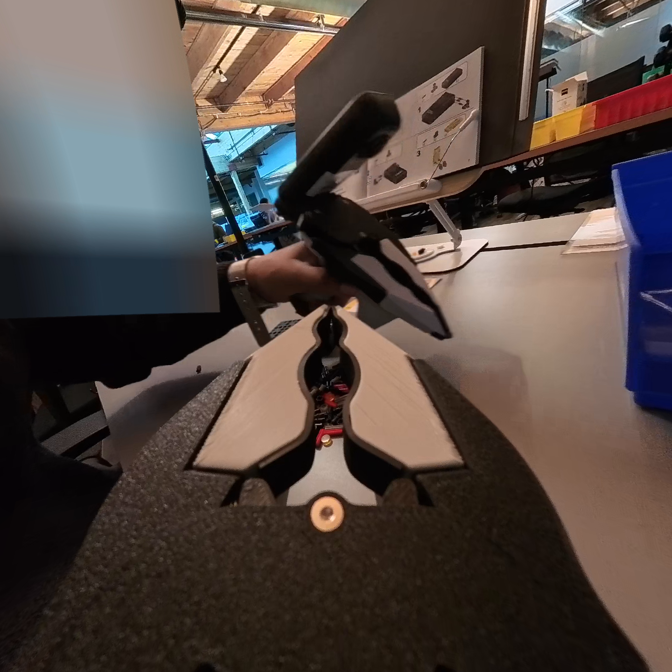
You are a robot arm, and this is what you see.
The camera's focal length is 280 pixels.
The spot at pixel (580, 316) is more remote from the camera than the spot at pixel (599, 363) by 55 millimetres.
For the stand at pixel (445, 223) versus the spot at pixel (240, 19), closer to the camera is the stand at pixel (445, 223).
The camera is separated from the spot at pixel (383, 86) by 438 millimetres.
